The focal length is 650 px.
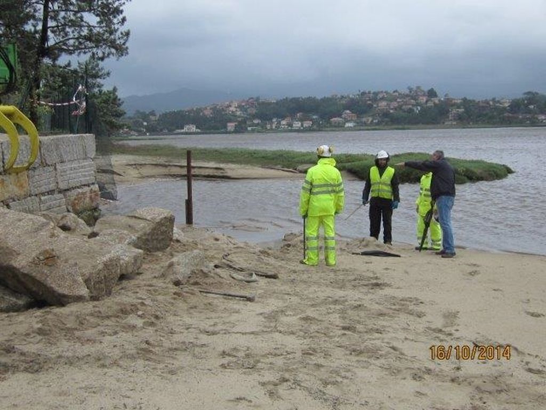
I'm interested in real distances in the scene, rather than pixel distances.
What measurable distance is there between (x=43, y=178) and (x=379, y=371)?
7.18 metres

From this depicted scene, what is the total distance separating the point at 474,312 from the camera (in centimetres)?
691

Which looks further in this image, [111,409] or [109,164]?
[109,164]

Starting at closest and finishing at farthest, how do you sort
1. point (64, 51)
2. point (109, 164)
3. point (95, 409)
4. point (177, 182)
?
point (95, 409), point (109, 164), point (64, 51), point (177, 182)

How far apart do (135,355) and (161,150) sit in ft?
159

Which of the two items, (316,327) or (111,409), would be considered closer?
(111,409)

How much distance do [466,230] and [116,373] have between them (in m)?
13.0

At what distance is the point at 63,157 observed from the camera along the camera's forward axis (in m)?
10.8

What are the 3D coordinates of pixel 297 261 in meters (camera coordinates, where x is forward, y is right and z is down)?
(9.98, 0.38, 0.87)

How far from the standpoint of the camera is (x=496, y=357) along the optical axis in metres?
5.40

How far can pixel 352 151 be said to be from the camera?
6056cm

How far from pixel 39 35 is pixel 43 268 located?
17788 millimetres

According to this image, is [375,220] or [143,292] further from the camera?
[375,220]

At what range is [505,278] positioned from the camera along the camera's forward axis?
9.00 metres

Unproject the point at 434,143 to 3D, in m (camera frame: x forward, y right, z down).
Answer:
(78.94, 19.79, -7.53)

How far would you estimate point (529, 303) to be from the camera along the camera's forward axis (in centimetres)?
752

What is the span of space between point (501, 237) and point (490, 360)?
10.2 m

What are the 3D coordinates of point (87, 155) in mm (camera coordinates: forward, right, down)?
(11688, -3365, -903)

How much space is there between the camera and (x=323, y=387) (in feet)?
14.4

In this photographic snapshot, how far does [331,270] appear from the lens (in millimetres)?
9156

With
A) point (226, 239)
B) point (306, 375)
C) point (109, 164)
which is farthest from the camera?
point (109, 164)

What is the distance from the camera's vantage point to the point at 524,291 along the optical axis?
8.19 metres

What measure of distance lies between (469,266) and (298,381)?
20.8ft
